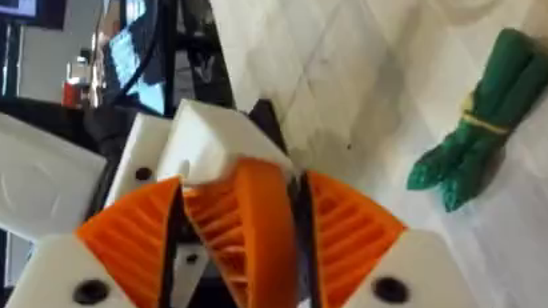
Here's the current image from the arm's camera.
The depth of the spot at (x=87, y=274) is 0.114 m.
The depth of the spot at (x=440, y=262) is 0.127 m.
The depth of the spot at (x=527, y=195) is 0.256 m.
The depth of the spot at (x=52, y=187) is 0.242 m.
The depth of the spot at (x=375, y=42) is 0.363 m.
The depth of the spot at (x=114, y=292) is 0.108 m.
